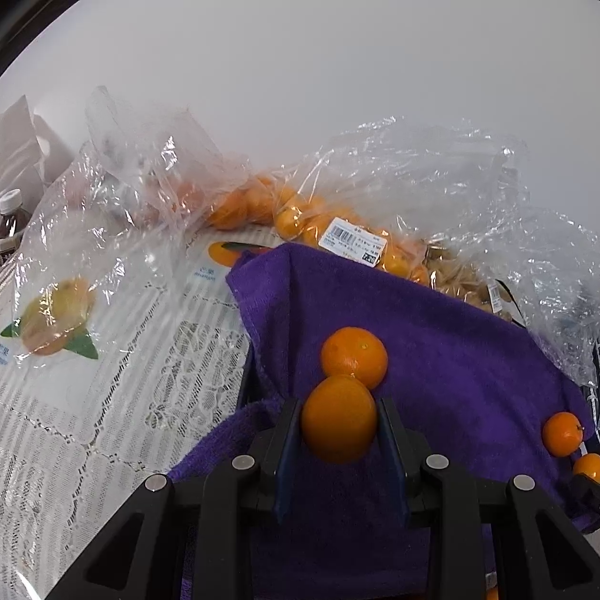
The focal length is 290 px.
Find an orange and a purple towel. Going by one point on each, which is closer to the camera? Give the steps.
Orange: at (339, 421), depth ≈ 10.2 cm
Purple towel: at (469, 380), depth ≈ 22.8 cm
Comparison: 10.2 < 22.8
Closer to the camera: orange
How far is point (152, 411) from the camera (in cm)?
12.4
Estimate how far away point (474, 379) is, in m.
0.232
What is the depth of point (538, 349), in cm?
26.2
